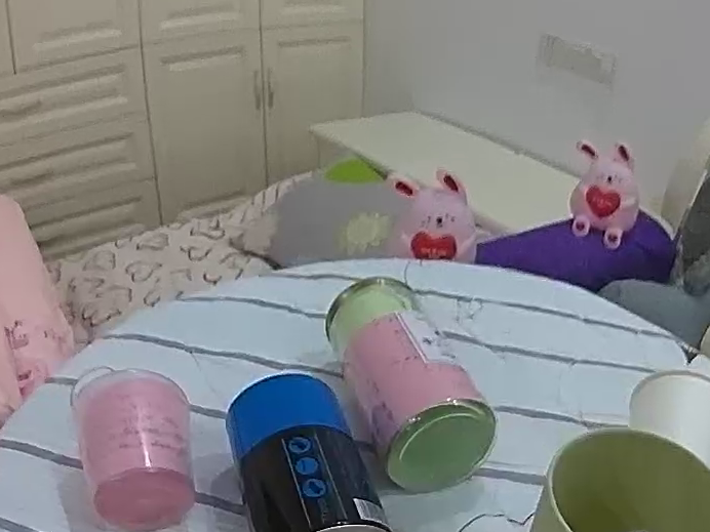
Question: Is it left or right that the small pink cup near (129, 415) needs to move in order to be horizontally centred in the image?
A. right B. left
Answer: A

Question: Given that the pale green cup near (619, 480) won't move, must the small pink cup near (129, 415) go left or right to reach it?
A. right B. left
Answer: A

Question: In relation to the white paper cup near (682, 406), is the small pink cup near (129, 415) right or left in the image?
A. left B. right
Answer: A

